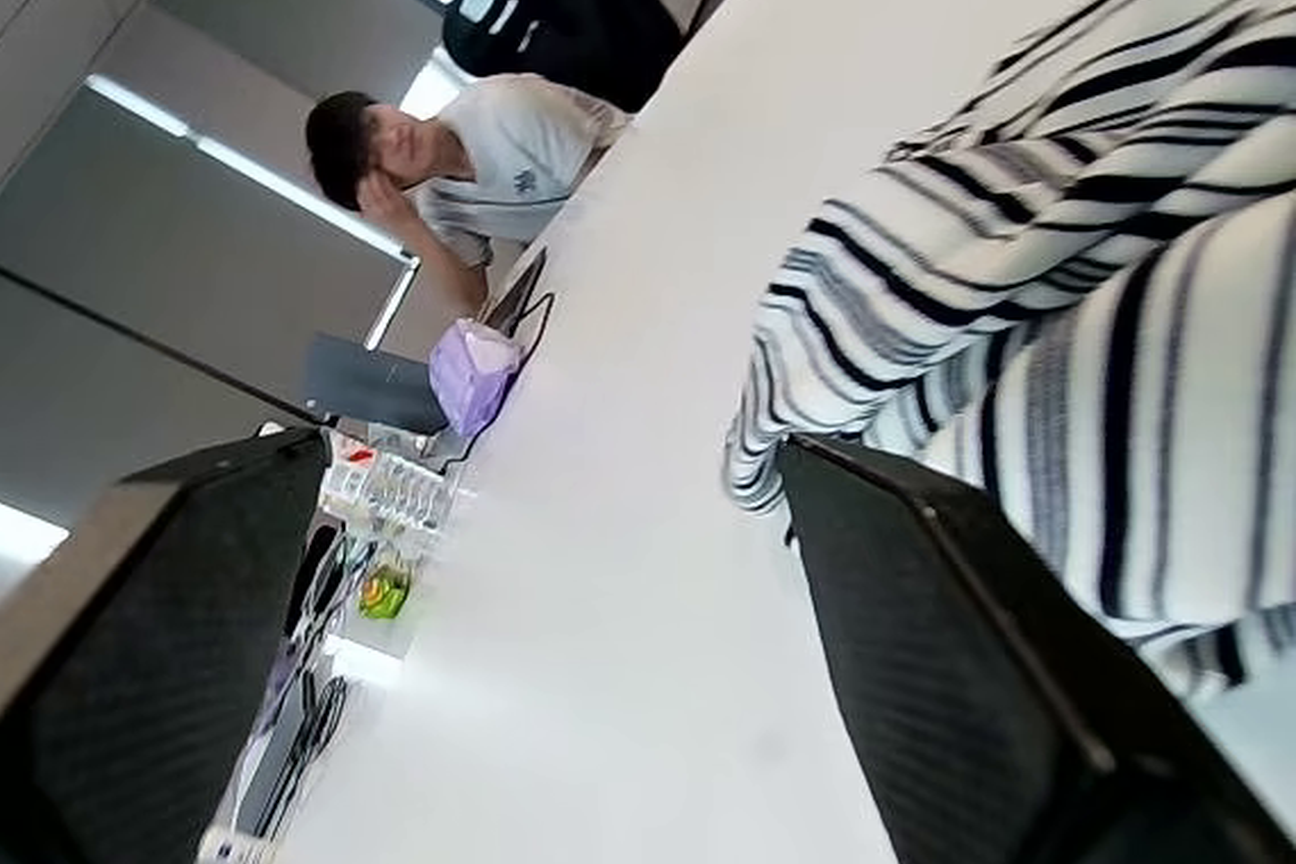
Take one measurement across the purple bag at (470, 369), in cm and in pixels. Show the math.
Physical span: about 11.6 cm
Edges: (447, 416), (490, 330)
Apparent span = sqrt((490 - 447)^2 + (416 - 330)^2) = 96 px
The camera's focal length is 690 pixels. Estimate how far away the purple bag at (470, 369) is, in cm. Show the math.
Distance from the camera = focal length * physical span / apparent span = 690 * 11.6 / 96 = 83.4 cm
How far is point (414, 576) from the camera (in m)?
0.80
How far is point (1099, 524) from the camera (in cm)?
11.5
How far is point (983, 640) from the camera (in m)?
0.06
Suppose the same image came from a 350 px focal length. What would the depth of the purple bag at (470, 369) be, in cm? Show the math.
Distance from the camera = focal length * physical span / apparent span = 350 * 11.6 / 96 = 42.3 cm
